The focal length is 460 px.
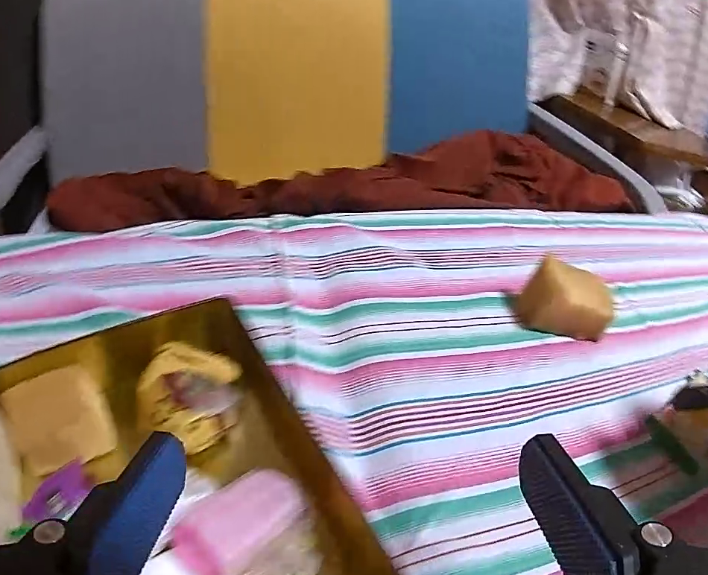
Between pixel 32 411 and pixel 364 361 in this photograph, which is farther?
pixel 364 361

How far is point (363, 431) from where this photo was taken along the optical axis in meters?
0.294

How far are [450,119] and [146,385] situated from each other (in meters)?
0.931

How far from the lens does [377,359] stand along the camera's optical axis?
33.7cm

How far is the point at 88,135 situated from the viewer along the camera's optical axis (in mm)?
822

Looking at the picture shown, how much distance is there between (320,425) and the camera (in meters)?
0.290

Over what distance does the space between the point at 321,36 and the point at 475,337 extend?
75.7 centimetres

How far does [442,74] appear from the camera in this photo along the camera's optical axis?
940mm

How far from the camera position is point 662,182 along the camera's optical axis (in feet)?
3.387

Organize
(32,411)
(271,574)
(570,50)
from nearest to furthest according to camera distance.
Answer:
(271,574)
(32,411)
(570,50)

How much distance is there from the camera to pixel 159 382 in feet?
0.814

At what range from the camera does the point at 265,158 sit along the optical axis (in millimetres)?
942

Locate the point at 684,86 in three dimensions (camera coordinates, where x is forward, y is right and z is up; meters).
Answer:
(1.200, 1.172, 0.730)

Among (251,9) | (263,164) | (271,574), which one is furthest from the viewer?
(263,164)

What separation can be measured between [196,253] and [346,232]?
5.96 inches

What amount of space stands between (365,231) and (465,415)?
0.763 ft

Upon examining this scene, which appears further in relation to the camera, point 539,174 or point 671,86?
point 671,86

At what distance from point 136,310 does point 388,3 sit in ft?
2.756

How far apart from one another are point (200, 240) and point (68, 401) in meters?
0.239

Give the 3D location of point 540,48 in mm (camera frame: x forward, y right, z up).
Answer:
(1115, 537, 697)

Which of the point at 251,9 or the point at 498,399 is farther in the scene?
the point at 251,9

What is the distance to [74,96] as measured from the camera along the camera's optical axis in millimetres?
777

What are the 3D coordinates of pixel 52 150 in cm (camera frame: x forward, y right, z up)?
(81.3, -65.6, 30.9)
